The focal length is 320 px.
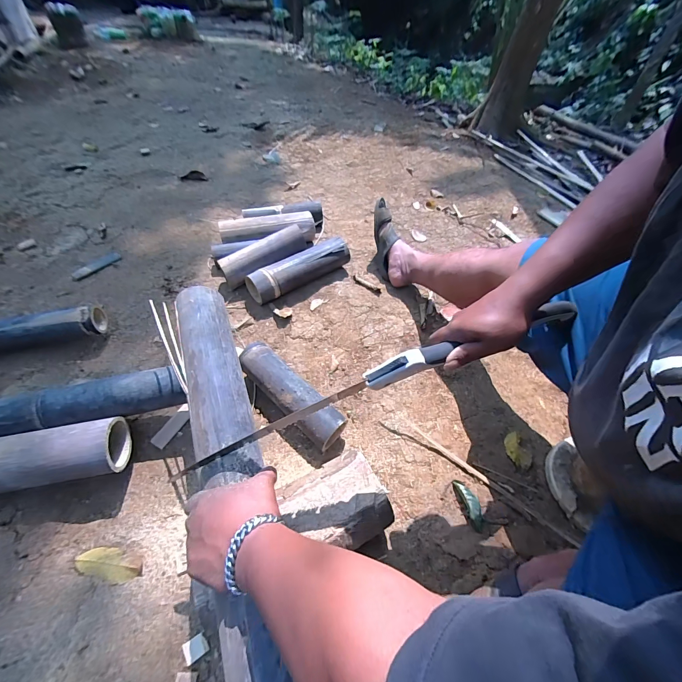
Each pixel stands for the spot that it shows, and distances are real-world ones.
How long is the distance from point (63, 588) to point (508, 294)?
0.75 m

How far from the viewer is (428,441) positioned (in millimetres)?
661

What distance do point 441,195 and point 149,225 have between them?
3.899ft

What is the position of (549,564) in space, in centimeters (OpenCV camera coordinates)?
(31.7, 34.0, 48.5)

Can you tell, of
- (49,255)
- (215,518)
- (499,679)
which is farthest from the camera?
(49,255)

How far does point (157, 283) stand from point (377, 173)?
1.14 meters

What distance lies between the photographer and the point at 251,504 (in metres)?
0.35

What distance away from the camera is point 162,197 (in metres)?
1.26

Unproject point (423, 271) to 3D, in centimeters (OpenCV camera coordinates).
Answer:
(22.1, -18.7, 86.0)

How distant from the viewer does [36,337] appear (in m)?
0.71

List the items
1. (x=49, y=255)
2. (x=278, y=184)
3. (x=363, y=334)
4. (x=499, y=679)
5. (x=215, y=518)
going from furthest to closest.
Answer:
1. (x=278, y=184)
2. (x=49, y=255)
3. (x=363, y=334)
4. (x=215, y=518)
5. (x=499, y=679)

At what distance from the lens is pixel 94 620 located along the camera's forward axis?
0.46 metres

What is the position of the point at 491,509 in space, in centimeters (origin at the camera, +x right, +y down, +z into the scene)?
(27.9, 31.2, 58.9)

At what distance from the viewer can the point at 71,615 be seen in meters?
0.46

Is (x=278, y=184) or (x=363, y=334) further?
(x=278, y=184)

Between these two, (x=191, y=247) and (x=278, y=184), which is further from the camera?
(x=278, y=184)

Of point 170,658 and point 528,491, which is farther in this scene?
point 528,491

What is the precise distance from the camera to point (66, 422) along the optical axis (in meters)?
0.55

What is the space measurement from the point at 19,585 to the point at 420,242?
4.131ft

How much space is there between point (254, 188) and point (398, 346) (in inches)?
39.99

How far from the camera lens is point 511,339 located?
380 mm

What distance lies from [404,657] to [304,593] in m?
0.09

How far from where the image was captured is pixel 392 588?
0.21m
